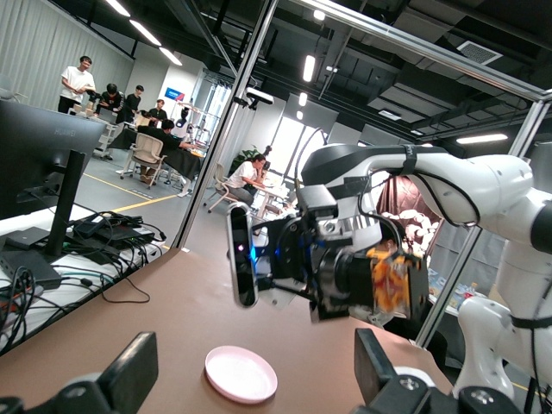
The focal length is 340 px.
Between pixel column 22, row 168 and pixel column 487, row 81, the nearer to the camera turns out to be pixel column 22, row 168.
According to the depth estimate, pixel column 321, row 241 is 0.347 m from the camera.
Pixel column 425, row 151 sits 0.543 m from the camera.
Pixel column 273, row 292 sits 0.376 m from the camera.
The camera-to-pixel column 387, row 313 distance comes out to 0.291 m.
